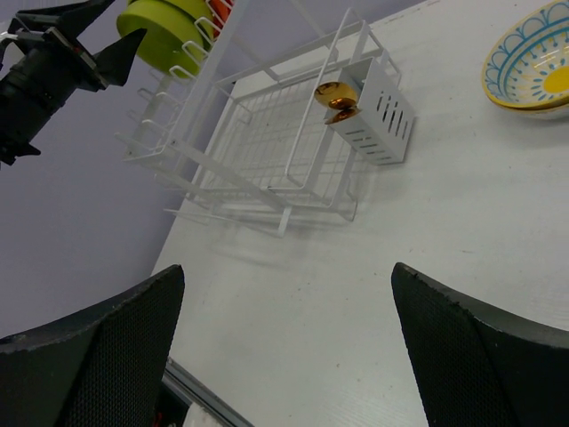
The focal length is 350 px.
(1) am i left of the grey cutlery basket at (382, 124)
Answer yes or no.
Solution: Yes
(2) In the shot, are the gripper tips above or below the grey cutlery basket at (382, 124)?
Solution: Below
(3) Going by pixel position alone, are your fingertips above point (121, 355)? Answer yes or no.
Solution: Yes
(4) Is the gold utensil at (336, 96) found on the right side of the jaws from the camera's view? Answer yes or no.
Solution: Yes
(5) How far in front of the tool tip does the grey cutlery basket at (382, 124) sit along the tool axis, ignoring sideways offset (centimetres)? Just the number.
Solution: 28
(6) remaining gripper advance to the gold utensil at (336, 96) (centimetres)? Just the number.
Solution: 23
